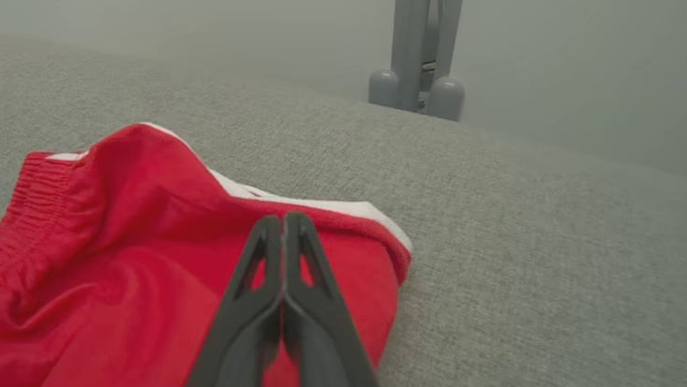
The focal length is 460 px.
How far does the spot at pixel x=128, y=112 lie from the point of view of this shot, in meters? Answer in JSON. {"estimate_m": 0.289}
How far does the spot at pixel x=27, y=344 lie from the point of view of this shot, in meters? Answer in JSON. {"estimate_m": 0.125}
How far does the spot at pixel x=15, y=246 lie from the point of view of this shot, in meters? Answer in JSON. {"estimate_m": 0.138}
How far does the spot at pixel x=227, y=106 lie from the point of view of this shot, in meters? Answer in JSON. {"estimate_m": 0.300}
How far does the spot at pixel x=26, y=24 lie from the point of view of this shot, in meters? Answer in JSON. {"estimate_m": 0.837}
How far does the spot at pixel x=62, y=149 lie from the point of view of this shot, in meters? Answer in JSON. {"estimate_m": 0.253}
